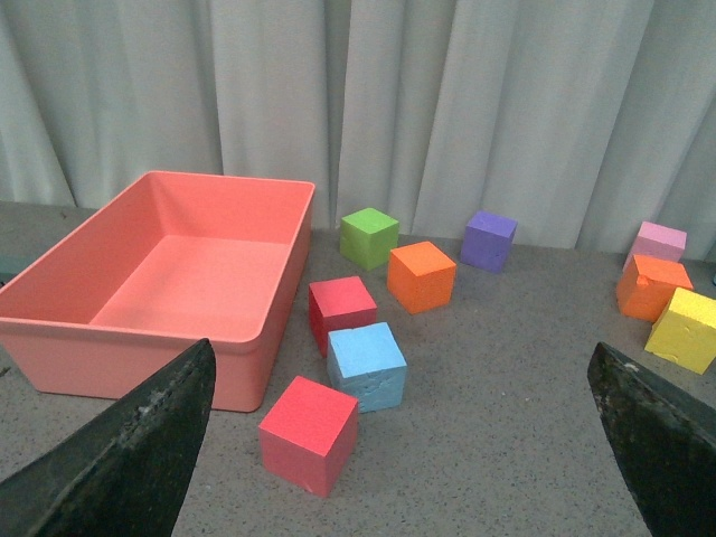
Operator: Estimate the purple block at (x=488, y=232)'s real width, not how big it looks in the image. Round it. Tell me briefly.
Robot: 0.07 m
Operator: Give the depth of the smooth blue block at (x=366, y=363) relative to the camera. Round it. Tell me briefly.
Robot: Somewhere near 0.40 m.
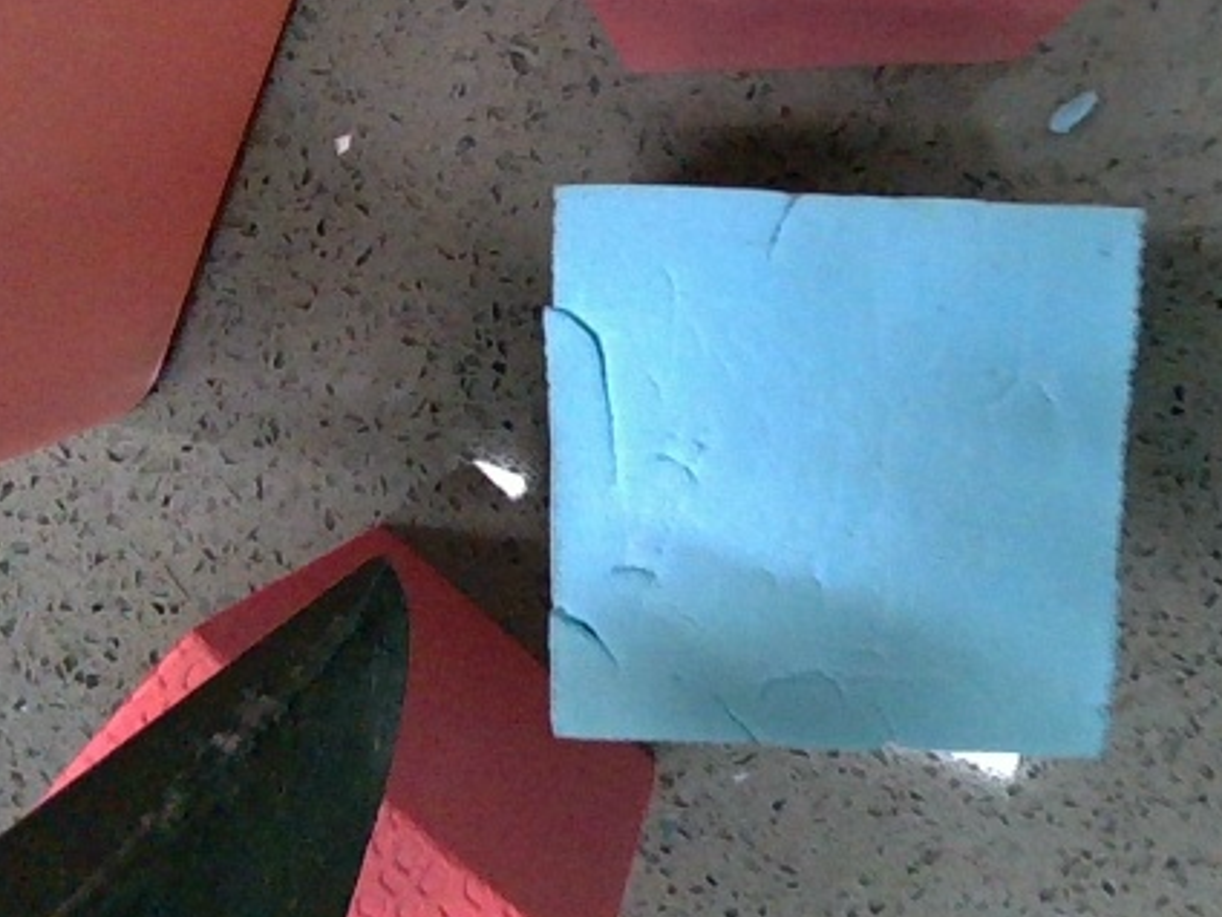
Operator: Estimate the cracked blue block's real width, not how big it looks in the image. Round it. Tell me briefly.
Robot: 0.06 m
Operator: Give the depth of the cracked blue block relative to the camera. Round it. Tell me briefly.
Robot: Somewhere near 0.12 m.
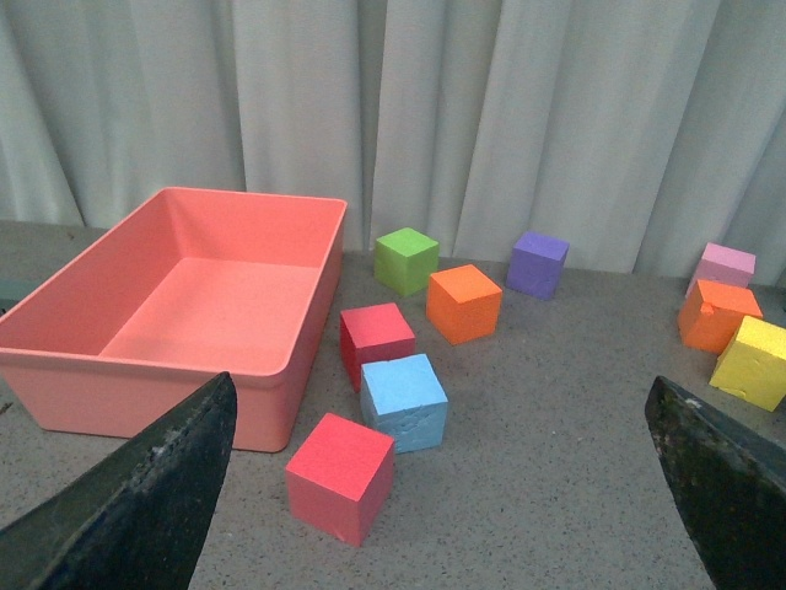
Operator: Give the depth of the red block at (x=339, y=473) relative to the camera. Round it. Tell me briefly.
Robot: Somewhere near 0.34 m.
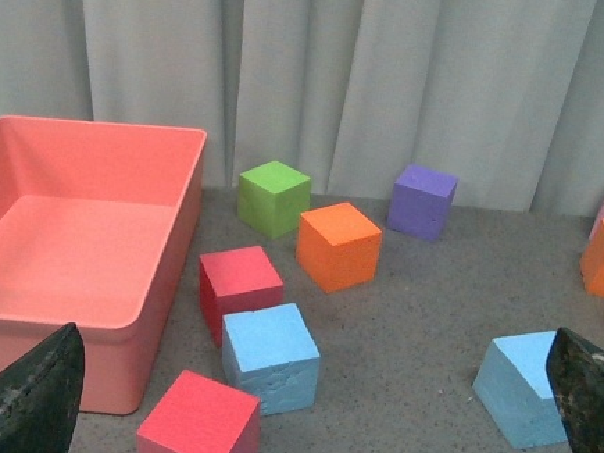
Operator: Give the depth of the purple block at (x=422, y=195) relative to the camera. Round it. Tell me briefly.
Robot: Somewhere near 0.62 m.
